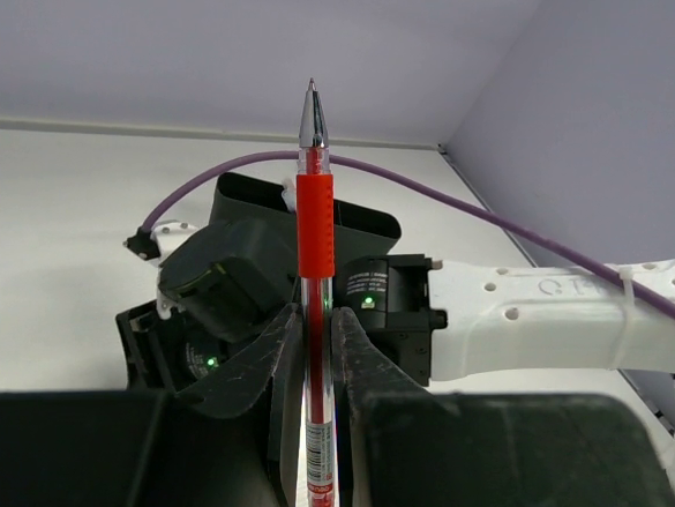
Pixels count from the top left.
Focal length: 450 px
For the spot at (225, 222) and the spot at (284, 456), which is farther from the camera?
spot at (225, 222)
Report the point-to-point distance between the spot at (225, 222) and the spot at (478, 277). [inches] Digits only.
6.1
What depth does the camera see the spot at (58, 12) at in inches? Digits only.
21.8
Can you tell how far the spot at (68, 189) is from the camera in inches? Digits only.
21.7
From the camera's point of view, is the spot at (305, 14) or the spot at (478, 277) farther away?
spot at (305, 14)
